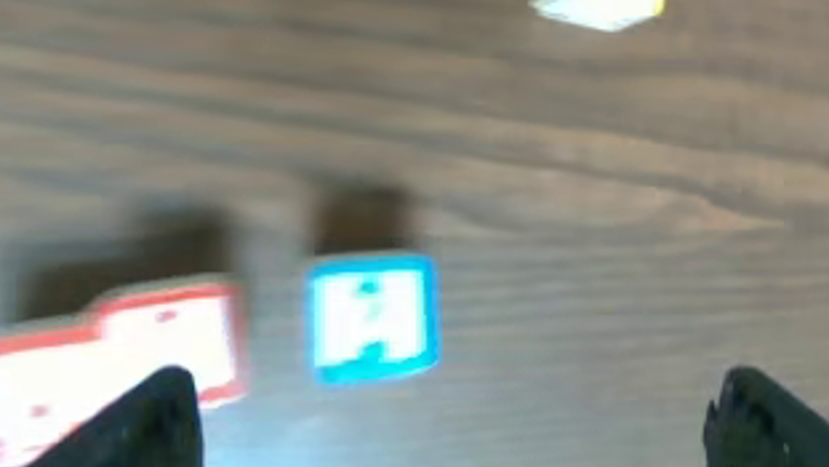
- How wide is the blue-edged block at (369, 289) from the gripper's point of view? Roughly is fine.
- Measured across, the blue-edged block at (369, 289) comes to 3 cm.
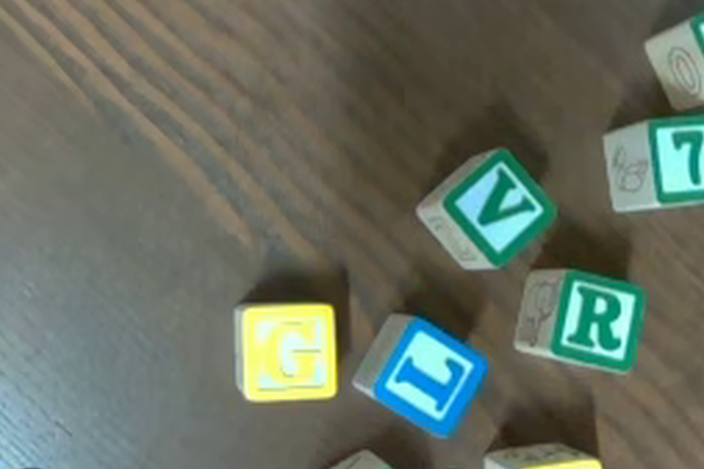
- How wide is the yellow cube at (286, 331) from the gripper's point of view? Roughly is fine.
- Measured across, the yellow cube at (286, 331) comes to 3 cm.
